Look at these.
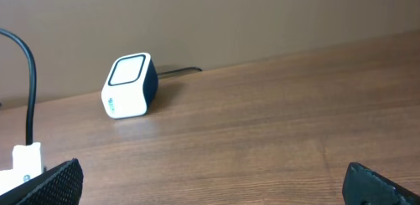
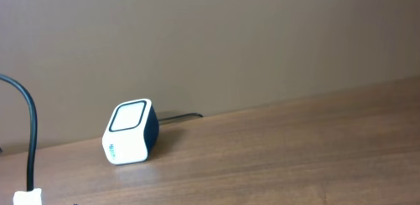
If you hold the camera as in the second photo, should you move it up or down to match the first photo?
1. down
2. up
1
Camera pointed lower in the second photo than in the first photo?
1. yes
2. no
2
